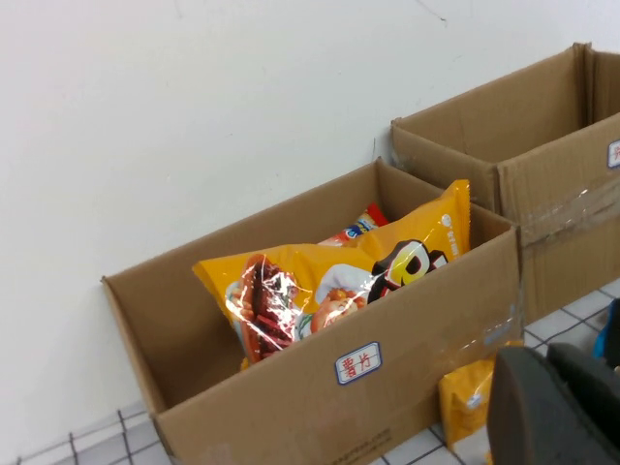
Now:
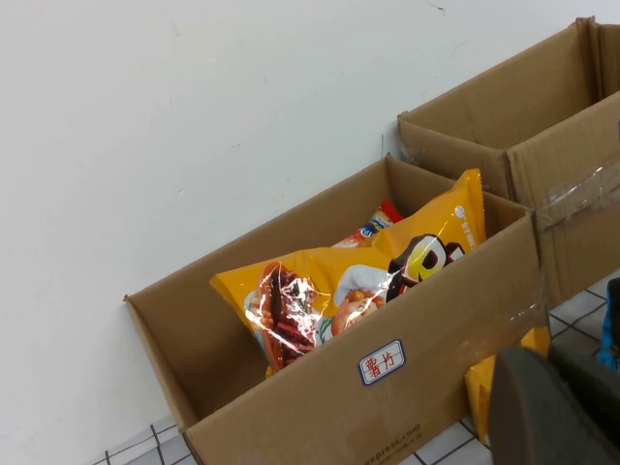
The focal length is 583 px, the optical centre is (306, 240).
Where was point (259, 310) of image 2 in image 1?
[239, 301]
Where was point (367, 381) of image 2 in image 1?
[342, 380]
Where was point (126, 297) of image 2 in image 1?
[103, 278]
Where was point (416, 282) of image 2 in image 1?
[398, 286]
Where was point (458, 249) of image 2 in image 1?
[442, 257]
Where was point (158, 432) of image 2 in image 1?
[125, 418]
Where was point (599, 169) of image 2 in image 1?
[584, 191]
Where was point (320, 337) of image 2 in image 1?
[298, 333]
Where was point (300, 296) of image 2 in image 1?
[282, 291]
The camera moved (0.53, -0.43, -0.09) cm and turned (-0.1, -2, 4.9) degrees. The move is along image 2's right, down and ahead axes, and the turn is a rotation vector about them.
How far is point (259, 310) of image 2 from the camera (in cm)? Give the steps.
Same point in image 1: (239, 301)
Lens distortion: small
Without the rotation = (239, 301) rotated by (0.1, 2, -4.9) degrees = (265, 304)
Shift in x = 265 - 259 = 6 px, too small to triangulate
Estimated depth: about 43.7 cm
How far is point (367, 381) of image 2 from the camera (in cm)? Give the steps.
Same point in image 1: (342, 380)
Lens distortion: small
Without the rotation = (342, 380) rotated by (0.1, 2, -4.9) degrees = (374, 375)
Shift in x = 374 - 367 = 7 px, too small to triangulate
Estimated depth: about 43.3 cm
